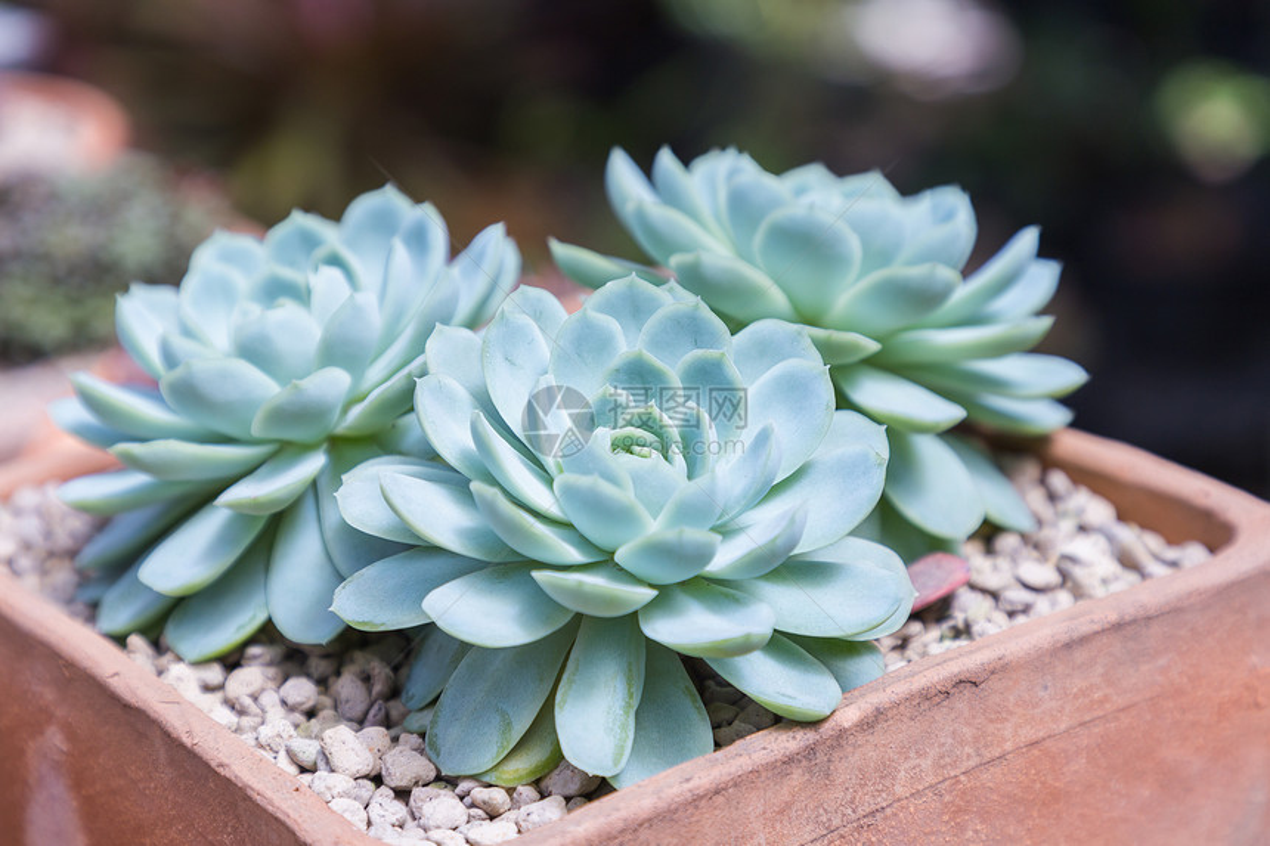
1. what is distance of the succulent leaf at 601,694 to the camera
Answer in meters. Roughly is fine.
0.33 m.
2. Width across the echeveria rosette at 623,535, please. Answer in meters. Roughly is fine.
0.11 m.
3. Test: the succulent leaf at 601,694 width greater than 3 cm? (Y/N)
N.
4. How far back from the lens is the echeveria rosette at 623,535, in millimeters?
325 mm.
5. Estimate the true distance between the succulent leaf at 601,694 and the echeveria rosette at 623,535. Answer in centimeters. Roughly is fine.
3 cm.
